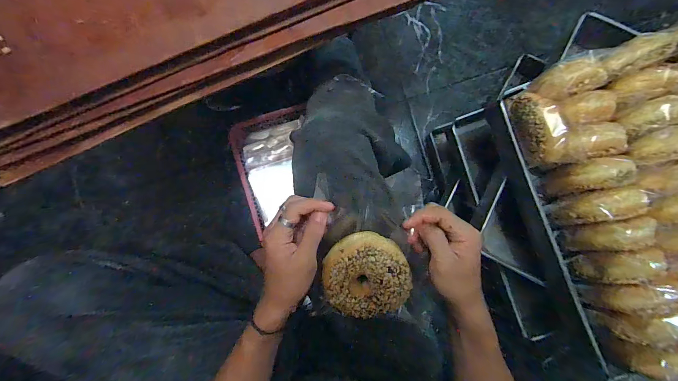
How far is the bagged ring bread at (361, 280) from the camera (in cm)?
33.2
